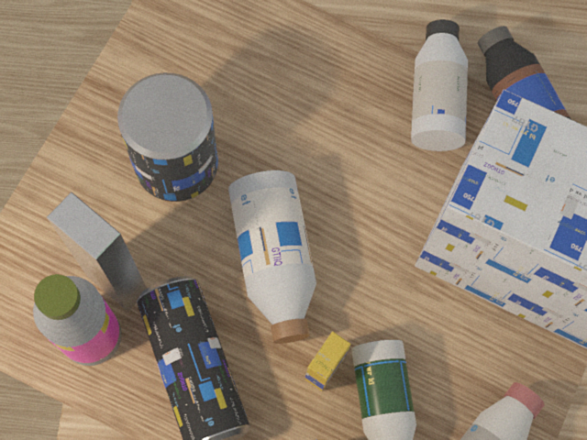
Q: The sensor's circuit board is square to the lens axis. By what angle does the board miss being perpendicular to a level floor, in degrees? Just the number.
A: 72
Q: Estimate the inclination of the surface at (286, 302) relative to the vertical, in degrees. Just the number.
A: 60
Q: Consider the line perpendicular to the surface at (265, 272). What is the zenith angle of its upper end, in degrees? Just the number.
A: 25
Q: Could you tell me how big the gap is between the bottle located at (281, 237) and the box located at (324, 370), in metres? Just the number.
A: 0.015
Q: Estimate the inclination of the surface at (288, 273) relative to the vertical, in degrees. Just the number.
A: 78
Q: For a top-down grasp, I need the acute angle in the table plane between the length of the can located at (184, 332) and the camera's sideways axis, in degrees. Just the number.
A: 69
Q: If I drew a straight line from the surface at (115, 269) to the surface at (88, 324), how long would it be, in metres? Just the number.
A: 0.044
